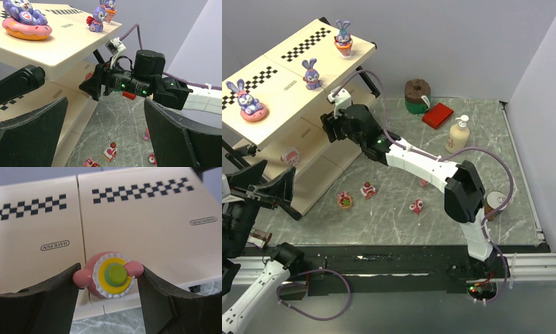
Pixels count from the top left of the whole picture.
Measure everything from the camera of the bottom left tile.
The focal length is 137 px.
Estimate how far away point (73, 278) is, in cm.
11.0
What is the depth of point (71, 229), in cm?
20.8
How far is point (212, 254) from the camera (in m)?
0.18
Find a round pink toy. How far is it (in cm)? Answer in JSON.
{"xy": [114, 275], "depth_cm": 9.9}
